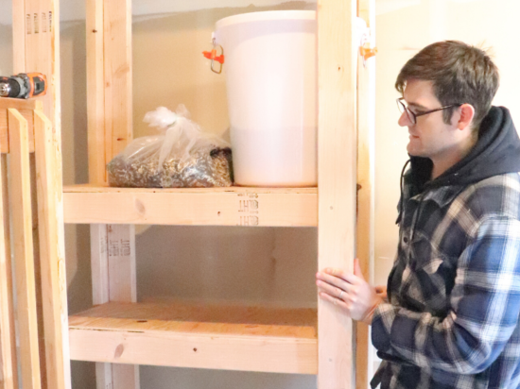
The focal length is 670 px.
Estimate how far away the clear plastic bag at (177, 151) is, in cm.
161.7
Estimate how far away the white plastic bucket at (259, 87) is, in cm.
152.3
